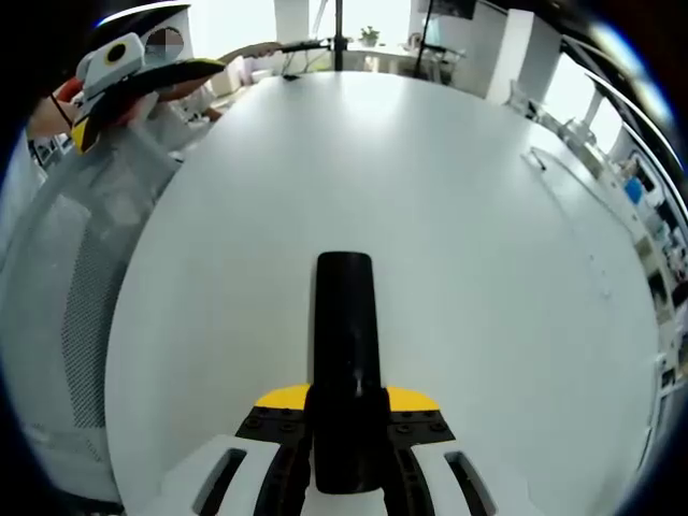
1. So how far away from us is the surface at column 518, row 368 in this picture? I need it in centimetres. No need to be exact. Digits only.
13
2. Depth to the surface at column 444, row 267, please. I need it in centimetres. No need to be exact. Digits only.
16
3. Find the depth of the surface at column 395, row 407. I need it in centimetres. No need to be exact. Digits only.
8
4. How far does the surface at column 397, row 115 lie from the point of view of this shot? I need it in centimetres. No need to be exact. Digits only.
30
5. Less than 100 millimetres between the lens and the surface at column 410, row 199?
no
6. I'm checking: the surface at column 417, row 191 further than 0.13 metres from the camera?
yes
